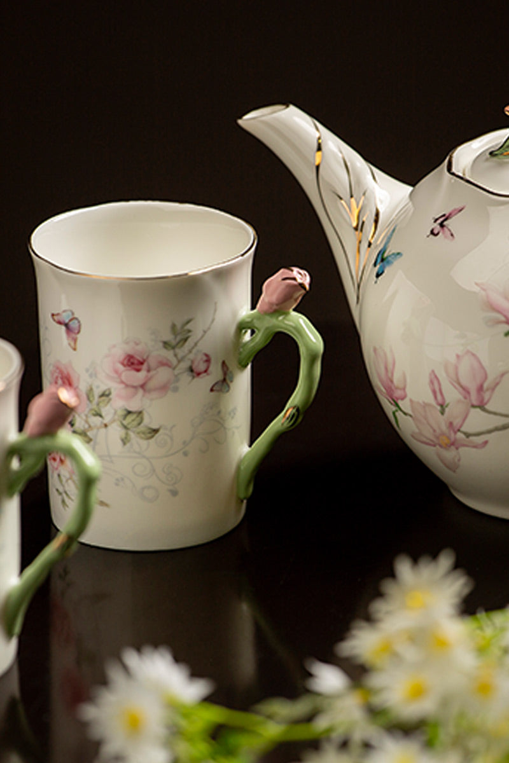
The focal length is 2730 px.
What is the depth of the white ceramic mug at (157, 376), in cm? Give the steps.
Endpoints: (175, 203), (175, 549)
Physical size ≈ 12.5 cm
Apparent size = 549 - 203 = 346 px
Distance from the camera = focal length * physical size / apparent size = 2730 * 12.5 / 346 = 98.6 cm
